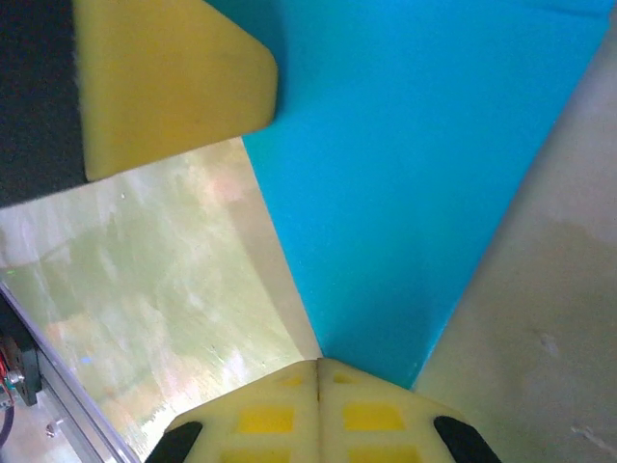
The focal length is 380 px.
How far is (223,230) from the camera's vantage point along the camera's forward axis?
10.6 centimetres

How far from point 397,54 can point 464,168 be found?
22 mm

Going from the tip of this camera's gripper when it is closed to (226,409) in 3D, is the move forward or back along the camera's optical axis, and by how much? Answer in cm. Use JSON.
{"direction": "back", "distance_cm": 2.4}

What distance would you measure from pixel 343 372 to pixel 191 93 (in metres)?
0.064

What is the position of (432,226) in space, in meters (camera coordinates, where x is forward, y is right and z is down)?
(0.066, 0.021, -0.001)

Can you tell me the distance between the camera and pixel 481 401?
0.070 metres

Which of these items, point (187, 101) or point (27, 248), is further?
point (27, 248)

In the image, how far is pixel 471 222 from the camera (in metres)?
0.062

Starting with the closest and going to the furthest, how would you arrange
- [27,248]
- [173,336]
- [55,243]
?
[173,336]
[55,243]
[27,248]

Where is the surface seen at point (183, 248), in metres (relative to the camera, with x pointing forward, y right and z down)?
(0.121, -0.041, 0.005)

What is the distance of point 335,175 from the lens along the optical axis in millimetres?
76

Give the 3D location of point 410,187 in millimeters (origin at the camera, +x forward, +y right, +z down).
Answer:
(67, 18, -8)

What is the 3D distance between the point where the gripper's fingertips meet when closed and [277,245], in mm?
35

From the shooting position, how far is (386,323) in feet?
0.256

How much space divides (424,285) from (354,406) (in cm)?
2.6

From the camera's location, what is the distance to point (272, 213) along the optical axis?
0.297ft

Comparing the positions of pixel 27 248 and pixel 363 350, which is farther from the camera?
pixel 27 248

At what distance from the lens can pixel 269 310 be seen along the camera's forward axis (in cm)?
10.2

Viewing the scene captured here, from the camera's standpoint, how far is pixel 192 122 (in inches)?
2.55

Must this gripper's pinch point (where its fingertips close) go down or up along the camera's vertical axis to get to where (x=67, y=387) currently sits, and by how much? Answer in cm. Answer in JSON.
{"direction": "down", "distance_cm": 6.9}

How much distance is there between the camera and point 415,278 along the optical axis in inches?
2.80

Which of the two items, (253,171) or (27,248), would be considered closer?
(253,171)

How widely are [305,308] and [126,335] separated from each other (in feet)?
0.374

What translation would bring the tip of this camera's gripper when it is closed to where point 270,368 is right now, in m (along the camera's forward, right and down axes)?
(0.015, -0.014, 0.003)

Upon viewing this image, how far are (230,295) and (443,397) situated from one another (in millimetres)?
64

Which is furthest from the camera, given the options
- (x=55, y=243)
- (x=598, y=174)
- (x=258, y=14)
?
(x=55, y=243)

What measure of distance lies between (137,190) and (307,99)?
0.270 feet
